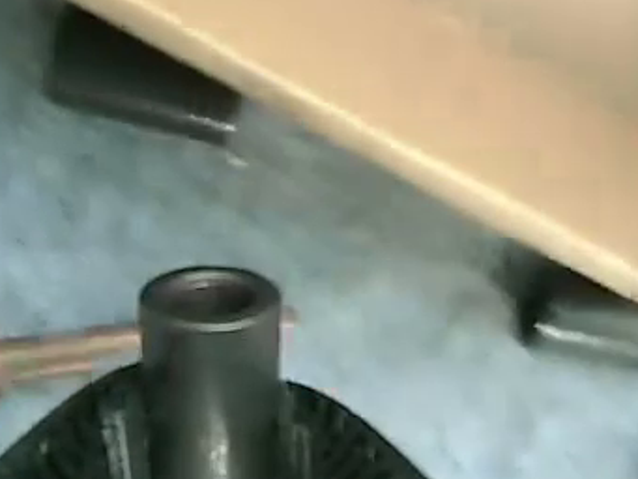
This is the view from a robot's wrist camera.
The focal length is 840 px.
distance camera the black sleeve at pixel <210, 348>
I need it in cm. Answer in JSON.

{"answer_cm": 10.3}

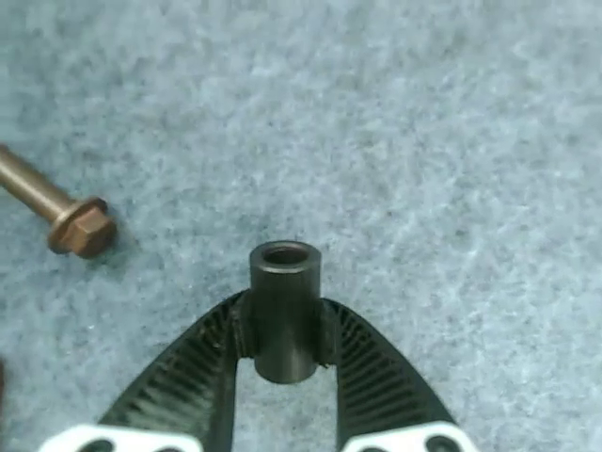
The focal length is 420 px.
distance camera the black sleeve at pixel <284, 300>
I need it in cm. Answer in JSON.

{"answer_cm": 10.6}

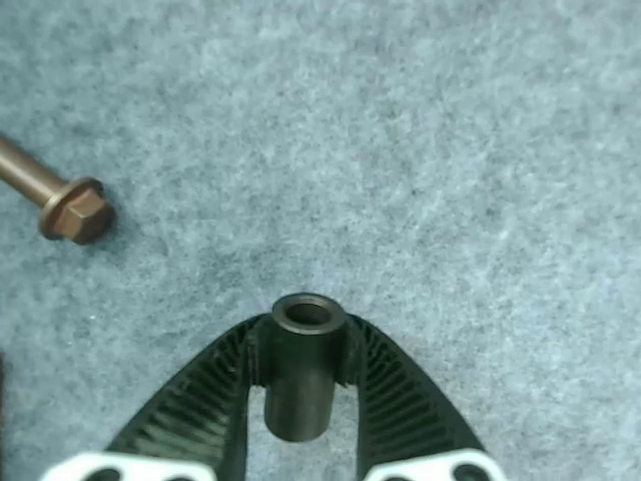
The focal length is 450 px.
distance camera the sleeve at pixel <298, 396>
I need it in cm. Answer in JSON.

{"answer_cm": 11.1}

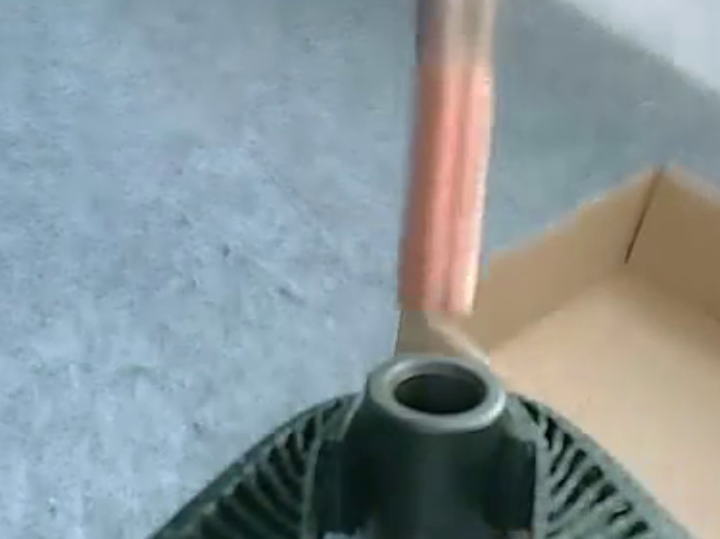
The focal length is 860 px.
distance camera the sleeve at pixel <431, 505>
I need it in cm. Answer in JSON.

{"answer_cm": 11.1}

